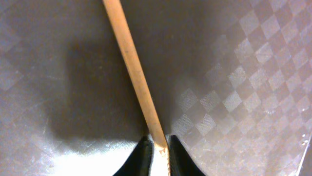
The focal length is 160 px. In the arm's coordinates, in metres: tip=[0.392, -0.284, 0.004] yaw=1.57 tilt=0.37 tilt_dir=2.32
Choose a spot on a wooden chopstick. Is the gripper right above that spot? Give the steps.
Wooden chopstick: pixel (134, 73)
Where the gripper would land: (154, 141)
Gap right in the image ≈ -0.012 m
Gap up in the image ≈ 0.042 m
Image right, in the arm's axes = (cos(yaw), sin(yaw)) = (cos(1.57), sin(1.57)) = (0.001, 1.000)
Image up, in the arm's axes = (-sin(yaw), cos(yaw)) = (-1.000, 0.001)
Move = gap right × image right + gap up × image up = -0.012 × (0.001, 1.000) + 0.042 × (-1.000, 0.001) = (-0.042, -0.012) m
Goal = tip + move = (0.392, -0.284) + (-0.042, -0.012) = (0.350, -0.296) m
Length of the move = √((-0.042)² + (-0.012)²) = 0.044 m
Lined up (within 0.02 m)? 0.044 ≥ 0.02, so no
